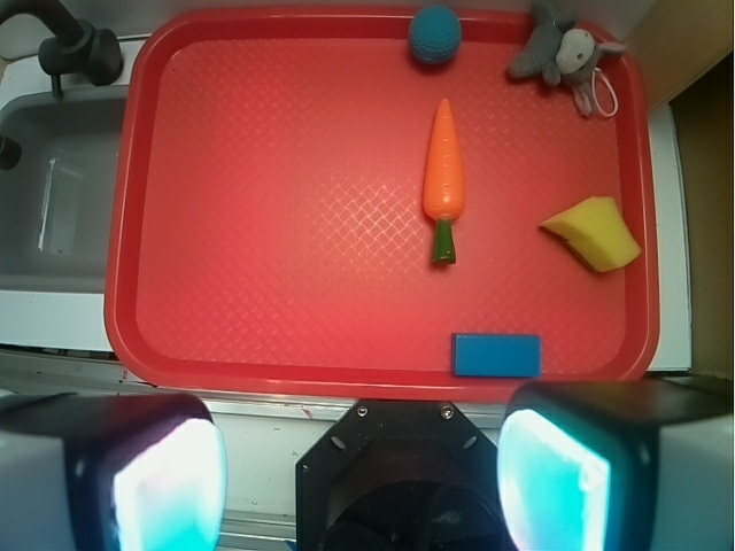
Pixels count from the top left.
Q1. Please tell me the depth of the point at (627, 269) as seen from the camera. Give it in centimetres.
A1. 27.5 centimetres.

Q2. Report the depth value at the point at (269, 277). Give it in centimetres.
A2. 28.9 centimetres.

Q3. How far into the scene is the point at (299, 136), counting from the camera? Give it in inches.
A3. 11.8 inches.

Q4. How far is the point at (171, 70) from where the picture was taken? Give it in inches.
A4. 12.2 inches.

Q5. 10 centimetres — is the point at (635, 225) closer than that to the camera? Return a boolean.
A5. False

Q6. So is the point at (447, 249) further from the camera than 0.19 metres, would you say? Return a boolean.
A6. True

